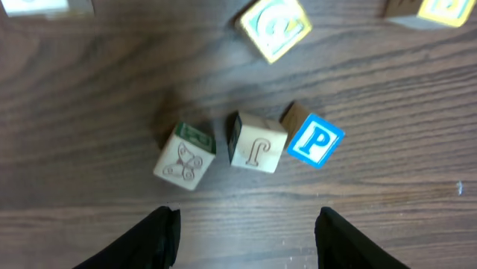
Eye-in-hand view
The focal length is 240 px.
Q: From the camera's angle, does the yellow-edged cube seen at (275, 27) head right if it's pushed away from the butterfly cube seen at (185, 155)?
A: yes
Q: Suppose the frame were flipped horizontally; would the butterfly cube seen at (185, 155) then be leftward of the yellow-edged cube seen at (275, 27)?
A: no
